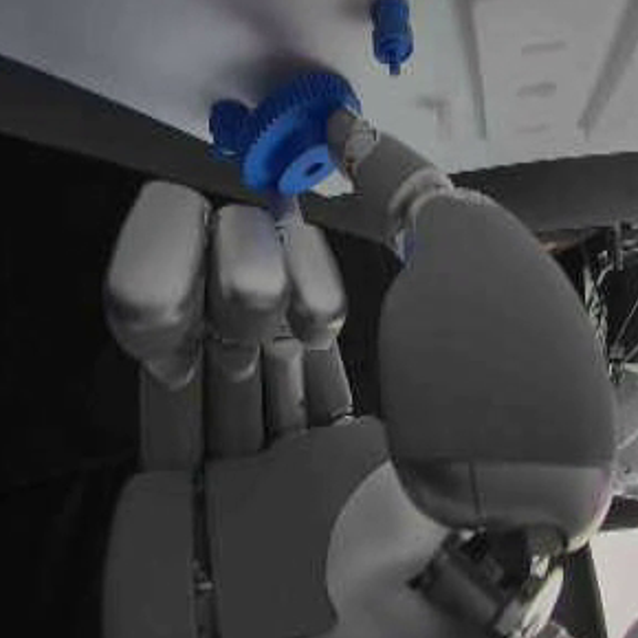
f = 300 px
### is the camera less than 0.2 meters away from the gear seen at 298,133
yes

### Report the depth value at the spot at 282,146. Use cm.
12.3

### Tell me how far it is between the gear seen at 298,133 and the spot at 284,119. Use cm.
1.0

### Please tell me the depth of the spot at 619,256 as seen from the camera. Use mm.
705

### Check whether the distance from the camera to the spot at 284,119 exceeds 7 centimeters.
yes

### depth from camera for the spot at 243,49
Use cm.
9.5

